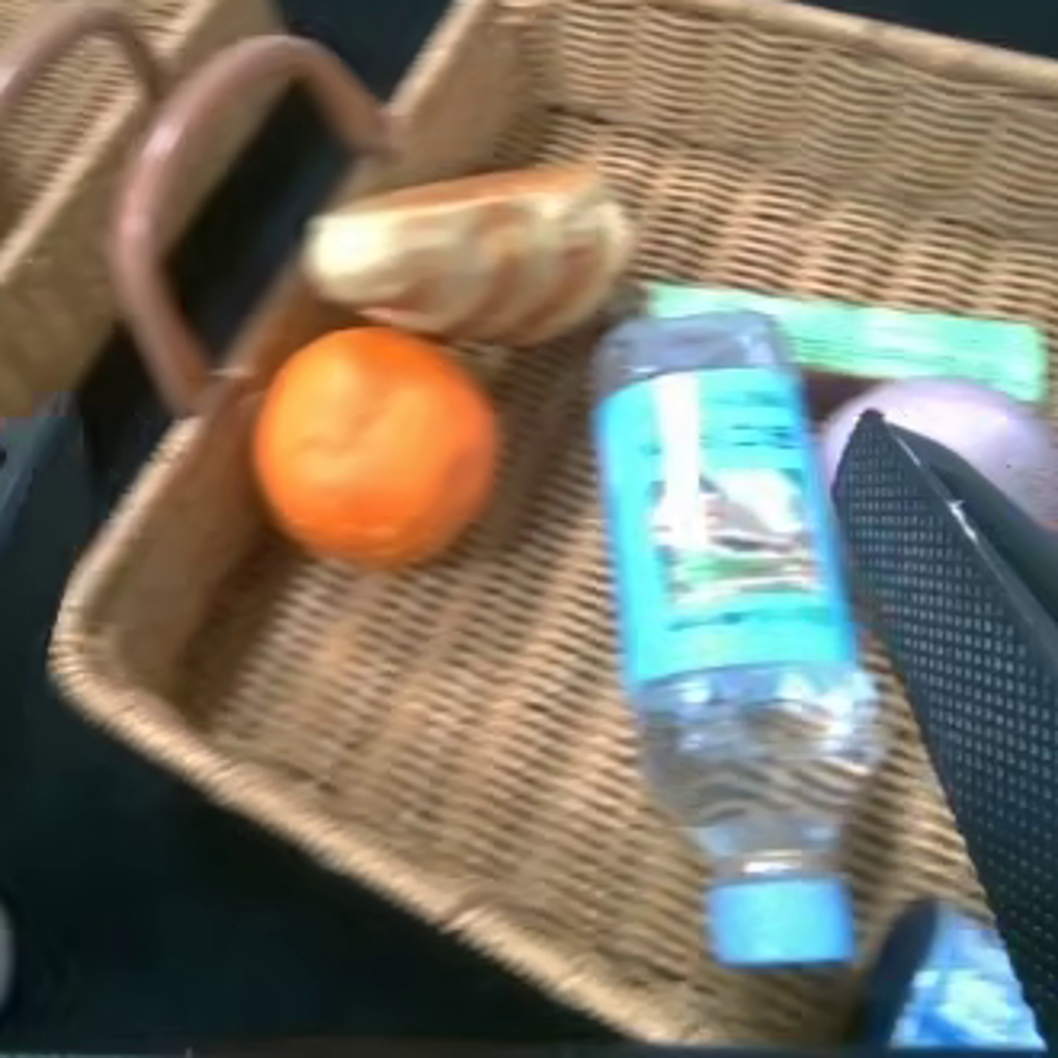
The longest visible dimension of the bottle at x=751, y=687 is 17.3 cm.
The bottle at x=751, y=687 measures 5.8 cm across.
